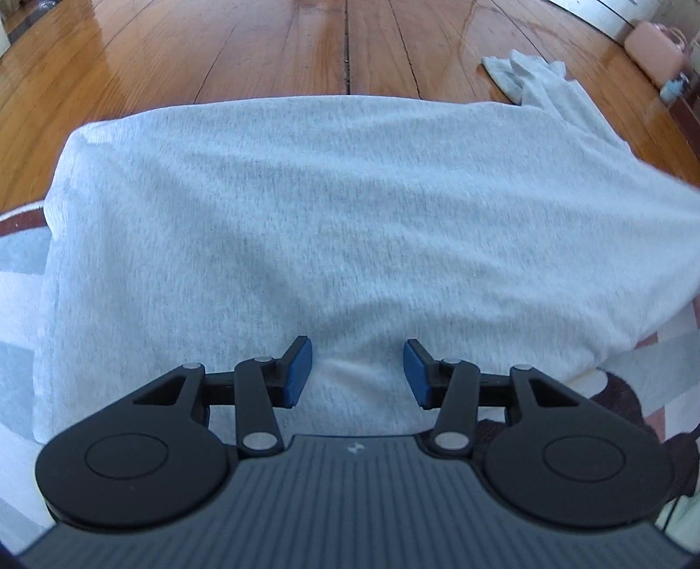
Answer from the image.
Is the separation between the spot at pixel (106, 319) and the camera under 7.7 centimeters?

No

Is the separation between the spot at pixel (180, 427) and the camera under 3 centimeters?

No

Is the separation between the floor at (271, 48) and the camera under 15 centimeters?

No

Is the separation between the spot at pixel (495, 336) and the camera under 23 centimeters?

Yes

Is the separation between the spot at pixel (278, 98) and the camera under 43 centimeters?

Yes

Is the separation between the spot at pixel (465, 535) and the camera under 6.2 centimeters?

Yes

